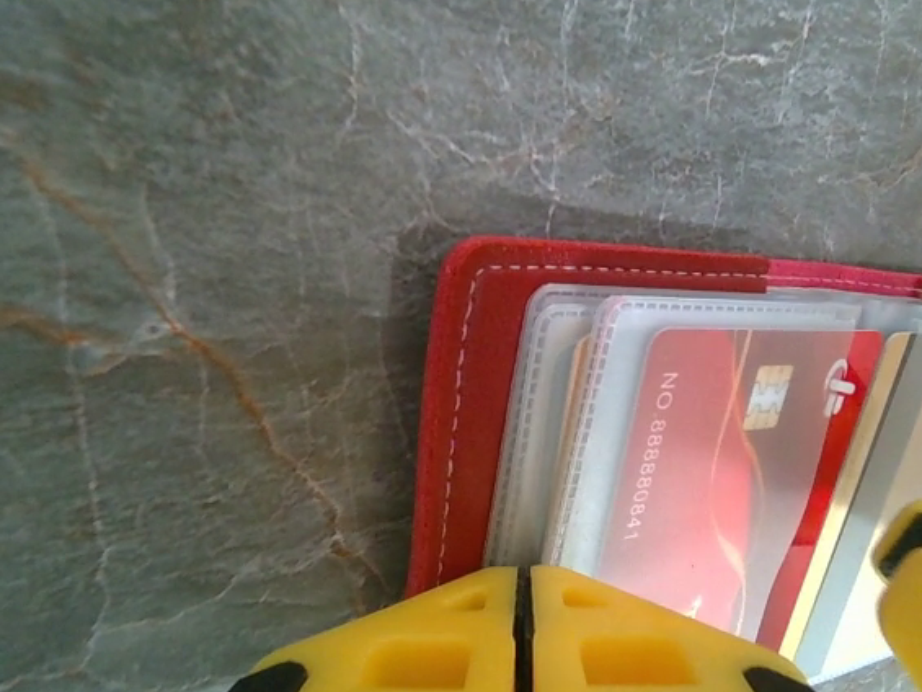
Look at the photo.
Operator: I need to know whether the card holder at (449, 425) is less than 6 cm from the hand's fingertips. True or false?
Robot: true
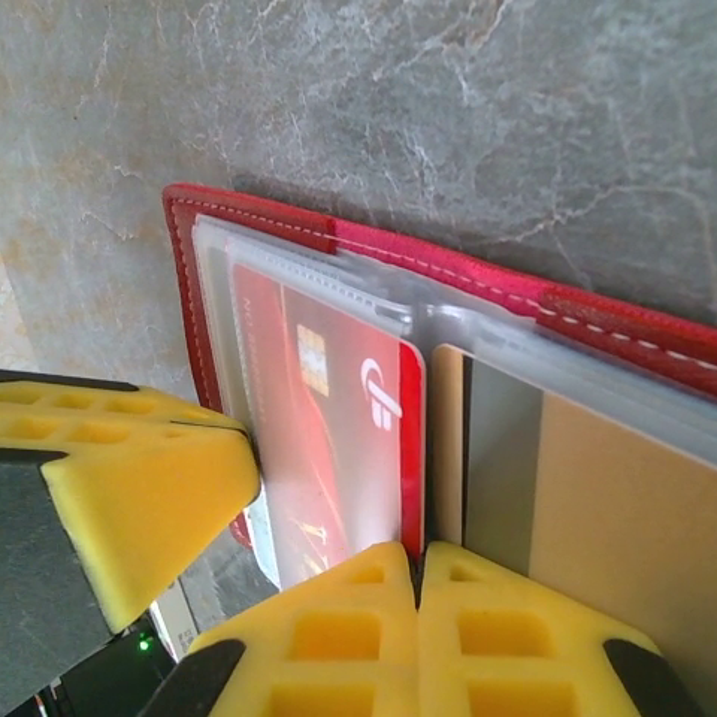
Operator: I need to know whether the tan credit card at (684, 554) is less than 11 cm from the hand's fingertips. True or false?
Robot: true
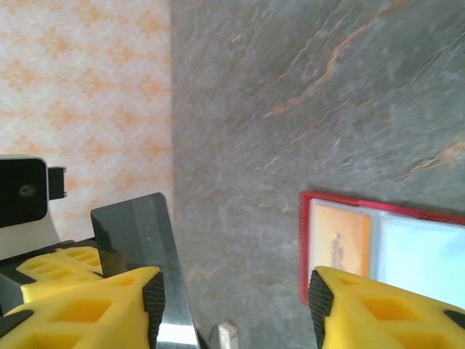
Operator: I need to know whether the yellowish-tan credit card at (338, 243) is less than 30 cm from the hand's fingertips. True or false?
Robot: true
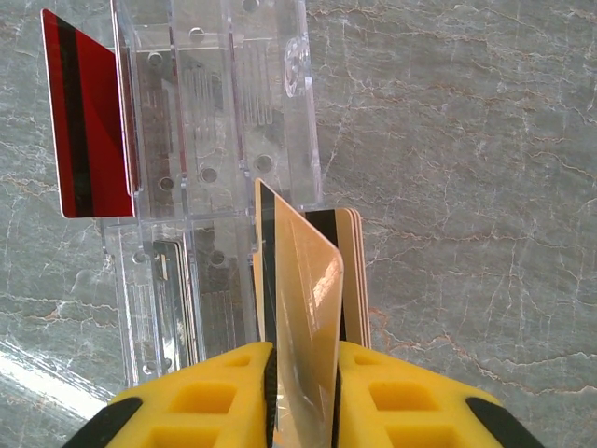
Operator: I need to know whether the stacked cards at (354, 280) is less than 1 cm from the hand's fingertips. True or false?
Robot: false
